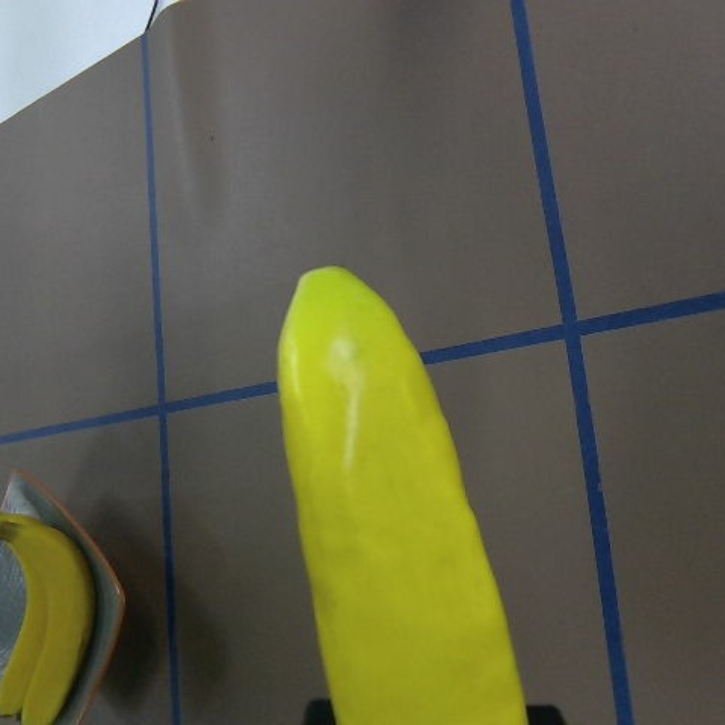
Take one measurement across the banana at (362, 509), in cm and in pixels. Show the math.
Actual size: about 3.4 cm
Endpoints: (299, 524), (463, 487)
Size in pixels = sqrt((463 - 299)^2 + (524 - 487)^2) = 168 px
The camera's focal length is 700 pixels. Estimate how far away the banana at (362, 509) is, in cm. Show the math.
Distance = focal length * actual size / size in pixels = 700 * 3.4 / 168 = 14.2 cm
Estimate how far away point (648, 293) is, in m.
0.43
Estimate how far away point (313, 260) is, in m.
0.58
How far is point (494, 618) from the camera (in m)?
0.14
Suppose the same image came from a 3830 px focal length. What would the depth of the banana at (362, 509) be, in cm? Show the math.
Distance = focal length * actual size / size in pixels = 3830 * 3.4 / 168 = 77.5 cm
